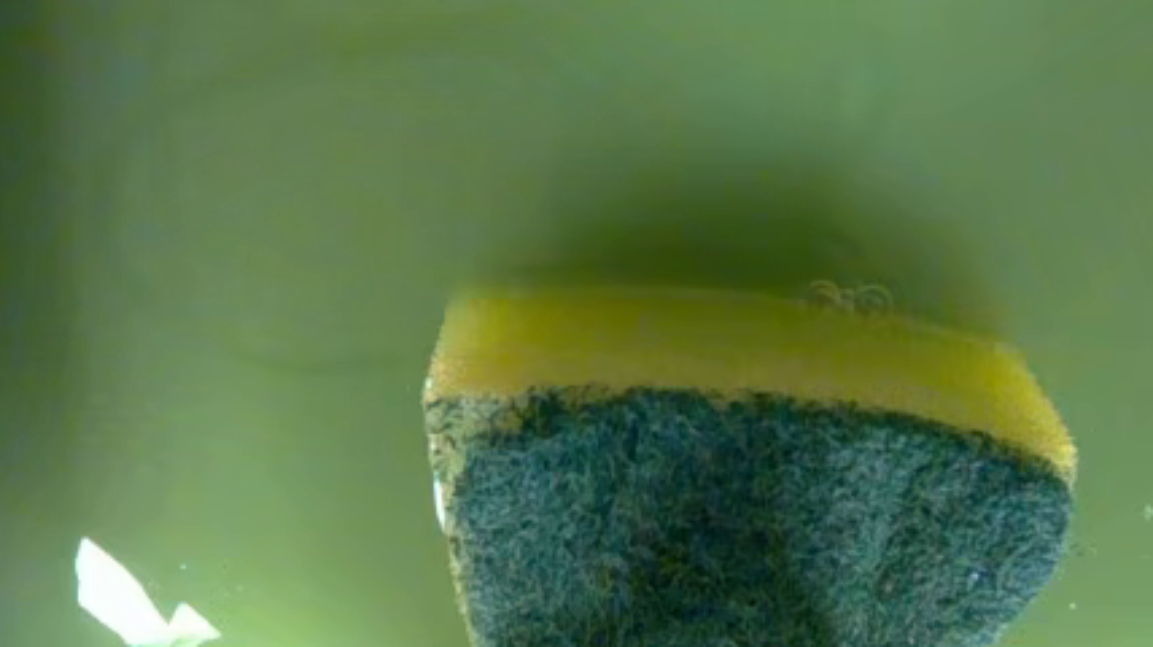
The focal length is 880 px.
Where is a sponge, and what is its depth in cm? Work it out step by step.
Position in the image: (752, 505)
Endpoints: (459, 605), (1027, 605)
Apparent size = 1027 - 459 = 568 px
Physical size ≈ 5.0 cm
Distance = focal length * physical size / apparent size = 880 * 5.0 / 568 = 7.7 cm
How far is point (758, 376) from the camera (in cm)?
7.1
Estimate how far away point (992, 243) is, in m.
0.086
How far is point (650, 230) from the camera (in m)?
0.085
